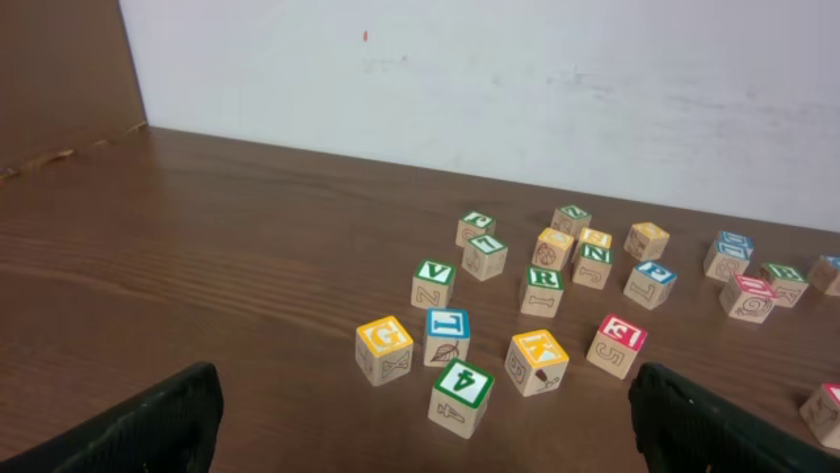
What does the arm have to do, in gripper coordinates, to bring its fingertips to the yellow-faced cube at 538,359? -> Right 3.1 in / down 5.0 in / forward 5.9 in
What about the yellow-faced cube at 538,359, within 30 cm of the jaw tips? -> Yes
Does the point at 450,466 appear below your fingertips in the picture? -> Yes
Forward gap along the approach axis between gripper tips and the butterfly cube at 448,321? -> 7.1 in
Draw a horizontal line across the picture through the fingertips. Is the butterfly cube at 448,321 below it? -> No
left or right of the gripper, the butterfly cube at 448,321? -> Right
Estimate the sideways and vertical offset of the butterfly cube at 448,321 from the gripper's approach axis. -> Right 0.7 in / down 4.7 in
